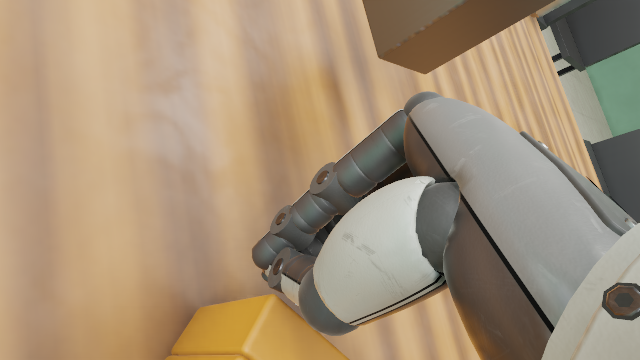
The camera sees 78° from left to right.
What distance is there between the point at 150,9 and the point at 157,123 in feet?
0.188

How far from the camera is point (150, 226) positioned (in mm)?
152

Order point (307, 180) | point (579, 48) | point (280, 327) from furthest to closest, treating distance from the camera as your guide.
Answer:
point (579, 48), point (307, 180), point (280, 327)

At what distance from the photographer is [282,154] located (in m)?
0.210

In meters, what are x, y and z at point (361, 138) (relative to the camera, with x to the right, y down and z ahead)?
(0.028, -0.028, 0.264)

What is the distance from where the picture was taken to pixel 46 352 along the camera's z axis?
0.119m

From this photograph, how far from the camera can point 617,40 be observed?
2.733 metres

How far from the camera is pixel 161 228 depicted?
15.4 cm

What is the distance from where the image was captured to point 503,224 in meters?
0.063

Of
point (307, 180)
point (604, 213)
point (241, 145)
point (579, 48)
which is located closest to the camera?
point (604, 213)

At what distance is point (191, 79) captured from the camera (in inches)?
7.31

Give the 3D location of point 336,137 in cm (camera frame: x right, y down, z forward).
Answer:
(1.0, -2.6, 24.6)

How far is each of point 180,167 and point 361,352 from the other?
0.425 feet

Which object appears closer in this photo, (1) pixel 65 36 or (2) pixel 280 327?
(2) pixel 280 327

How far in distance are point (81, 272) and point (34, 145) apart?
0.046 m

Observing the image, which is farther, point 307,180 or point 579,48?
point 579,48

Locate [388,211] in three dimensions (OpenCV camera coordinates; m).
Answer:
(0.014, 0.006, 0.080)

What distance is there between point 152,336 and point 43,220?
5.3 centimetres

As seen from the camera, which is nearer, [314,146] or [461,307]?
[461,307]

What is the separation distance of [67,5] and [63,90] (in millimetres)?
38

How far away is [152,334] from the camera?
14.1 centimetres

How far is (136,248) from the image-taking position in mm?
146

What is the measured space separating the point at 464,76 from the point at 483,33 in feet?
0.738
